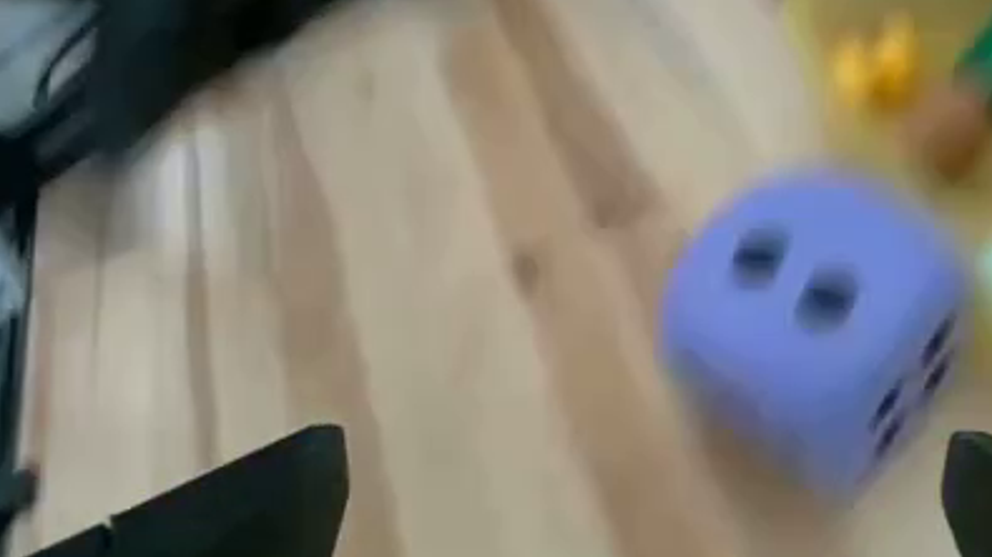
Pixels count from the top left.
The sideways correction needed to align the end effector with the purple die is 6.3 cm to the right.
For the fingertips to be even with the purple die, the arm must advance 14.3 cm.
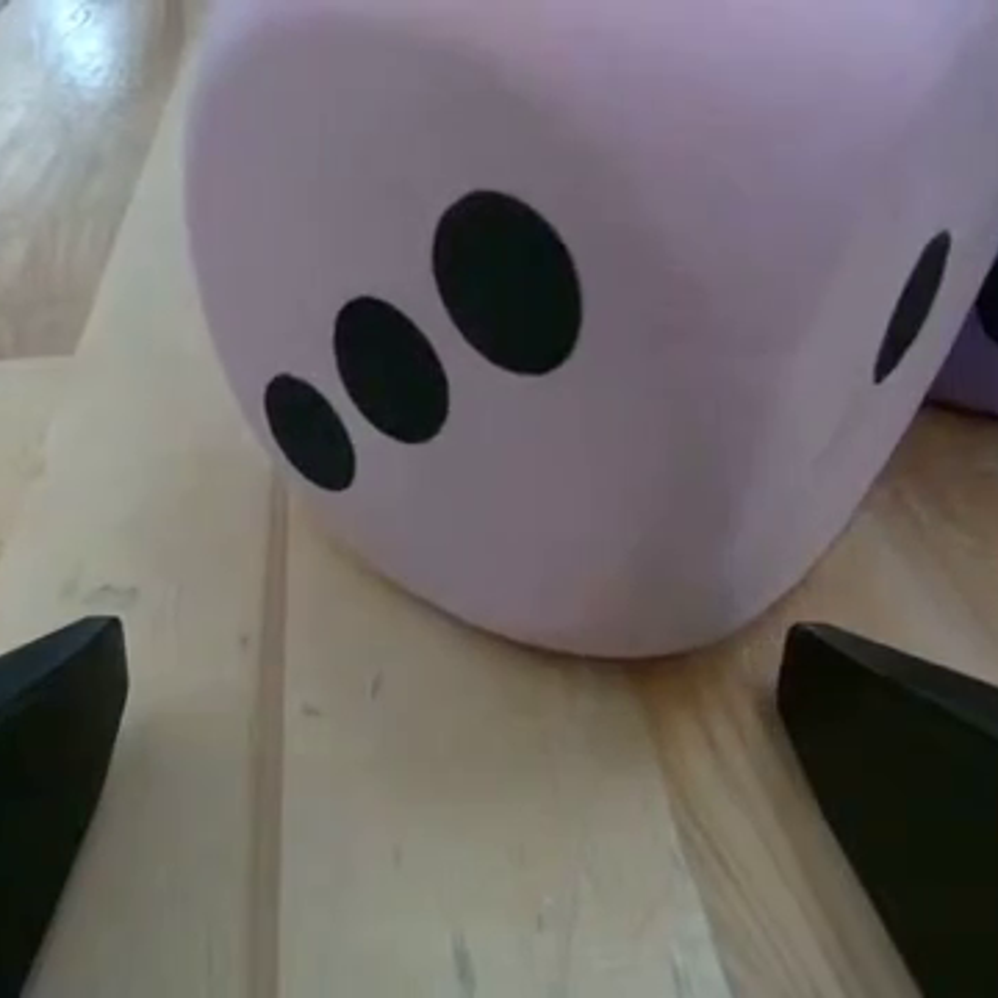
The sideways correction needed to align the end effector with the pink die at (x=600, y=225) is 0.7 cm to the right.
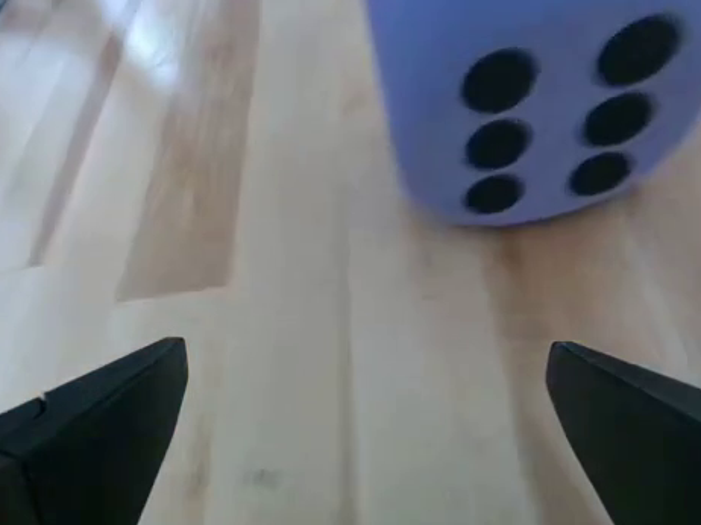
The sideways correction needed to align the end effector with the die is 4.0 cm to the right.
